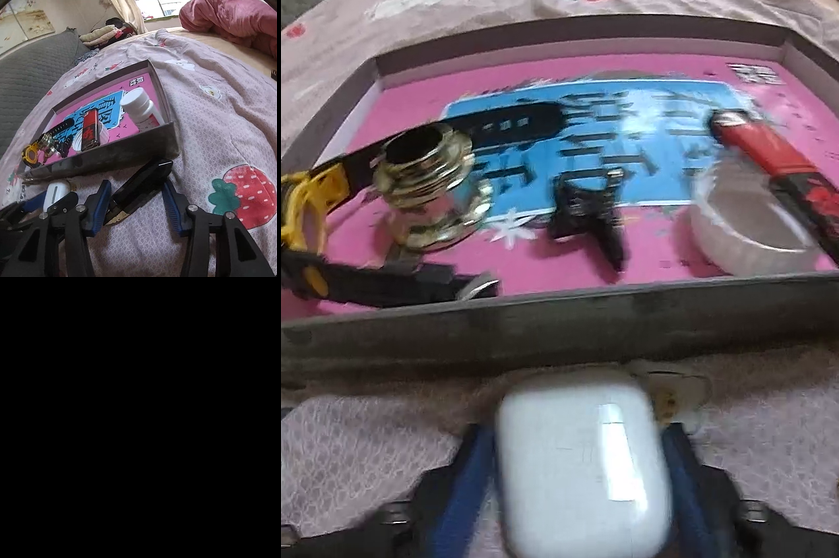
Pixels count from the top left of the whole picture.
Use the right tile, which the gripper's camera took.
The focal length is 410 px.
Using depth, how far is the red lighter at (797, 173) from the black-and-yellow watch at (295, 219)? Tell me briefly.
Just about 0.167 m.
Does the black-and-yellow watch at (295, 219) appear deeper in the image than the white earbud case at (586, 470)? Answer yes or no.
Yes.
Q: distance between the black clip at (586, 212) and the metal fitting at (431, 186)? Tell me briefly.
Best guess: 0.052 m.
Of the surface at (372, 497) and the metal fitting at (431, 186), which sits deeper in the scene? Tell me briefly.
I think the metal fitting at (431, 186).
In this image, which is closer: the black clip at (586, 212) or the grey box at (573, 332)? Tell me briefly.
The grey box sits closer.
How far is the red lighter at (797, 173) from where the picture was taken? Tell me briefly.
The depth is 0.112 m.
